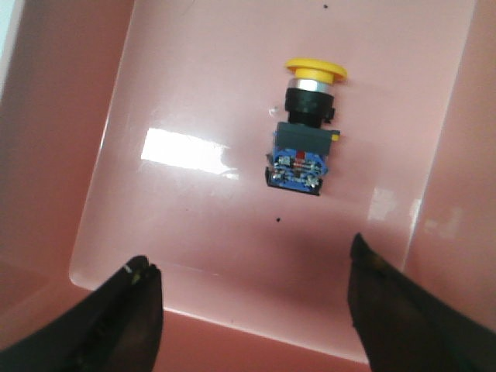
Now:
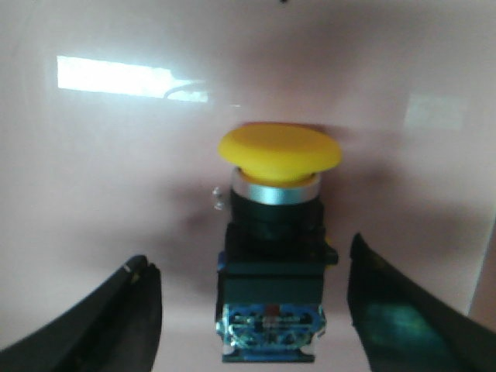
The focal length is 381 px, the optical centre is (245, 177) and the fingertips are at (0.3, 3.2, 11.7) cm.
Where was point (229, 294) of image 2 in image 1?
[279, 141]
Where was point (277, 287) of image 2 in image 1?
[305, 140]
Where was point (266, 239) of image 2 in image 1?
[303, 112]
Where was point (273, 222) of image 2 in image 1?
[309, 100]
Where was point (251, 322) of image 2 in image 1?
[287, 161]
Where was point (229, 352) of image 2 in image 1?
[272, 179]
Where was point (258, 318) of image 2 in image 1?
[292, 159]
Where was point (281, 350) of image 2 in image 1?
[301, 184]
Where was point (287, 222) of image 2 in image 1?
[316, 101]
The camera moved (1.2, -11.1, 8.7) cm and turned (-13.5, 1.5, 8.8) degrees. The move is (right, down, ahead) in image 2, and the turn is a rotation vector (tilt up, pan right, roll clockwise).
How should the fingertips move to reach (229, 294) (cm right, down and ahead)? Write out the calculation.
In image 1: (279, 141)
Lens distortion: small
With the camera's turn undone = (279, 141) rotated by (13.5, -1.5, -8.8) degrees = (257, 43)
Parallax in y = 43 - 294 = -251 px
Pixels from centre = 43 - 177 = -134 px
Depth = (focal length * move down - pixels from centre * move ahead) / parallax = (381 * (-11.1) - (-134) * 8.7) / (-251) = (-4229.1 - (-1165.8)) / (-251) = -3063.3 / (-251) = 12.2 cm
Right of the camera = (x - centre x) * depth / focal length = (229 - 245) * 12.2 / 381 = -0.5 cm
Down from the camera = (y - centre y) * depth / focal length = (294 - 177) * 12.2 / 381 = 3.7 cm
Offset = (right, down, depth) - fingertips = (-0.5, 3.7, 12.2) - (0.3, 3.2, 11.7) = (-0.8, 0.5, 0.5) cm
Between the fingers? yes
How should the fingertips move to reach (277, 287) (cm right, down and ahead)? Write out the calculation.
In image 1: (305, 140)
Lens distortion: small
With the camera's turn undone = (305, 140) rotated by (13.5, -1.5, -8.8) degrees = (284, 37)
Parallax in y = 37 - 287 = -250 px
Pixels from centre = 37 - 177 = -140 px
Depth = (focal length * move down - pixels from centre * move ahead) / parallax = (381 * (-11.1) - (-140) * 8.7) / (-250) = (-4229.1 - (-1218)) / (-250) = -3011.1 / (-250) = 12.0 cm
Right of the camera = (x - centre x) * depth / focal length = (277 - 245) * 12.0 / 381 = 1.0 cm
Down from the camera = (y - centre y) * depth / focal length = (287 - 177) * 12.0 / 381 = 3.5 cm
Offset = (right, down, depth) - fingertips = (1.0, 3.5, 12.0) - (0.3, 3.2, 11.7) = (0.7, 0.3, 0.3) cm
Between the fingers? yes
